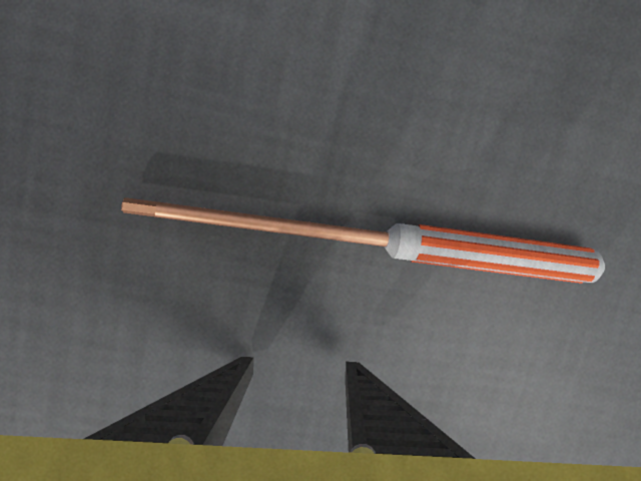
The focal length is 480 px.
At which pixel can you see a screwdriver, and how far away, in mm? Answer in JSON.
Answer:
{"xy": [414, 243], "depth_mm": 156}

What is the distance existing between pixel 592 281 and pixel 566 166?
0.134ft

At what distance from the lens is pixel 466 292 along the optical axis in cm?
17.5

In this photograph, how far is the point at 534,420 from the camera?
19.0cm

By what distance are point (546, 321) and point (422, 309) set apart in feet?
0.160

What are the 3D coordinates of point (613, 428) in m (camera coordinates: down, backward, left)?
(0.076, -0.195, -0.118)

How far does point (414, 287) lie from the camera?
0.564 feet

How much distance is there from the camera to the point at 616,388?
7.52 inches

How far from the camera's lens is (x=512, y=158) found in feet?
0.545

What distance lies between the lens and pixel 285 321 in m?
0.169

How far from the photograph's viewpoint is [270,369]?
172mm

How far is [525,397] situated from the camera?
0.613 feet

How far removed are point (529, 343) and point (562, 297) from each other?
2.1 cm

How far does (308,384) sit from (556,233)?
105 mm

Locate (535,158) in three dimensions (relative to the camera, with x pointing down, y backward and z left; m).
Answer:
(-0.028, -0.167, -0.074)
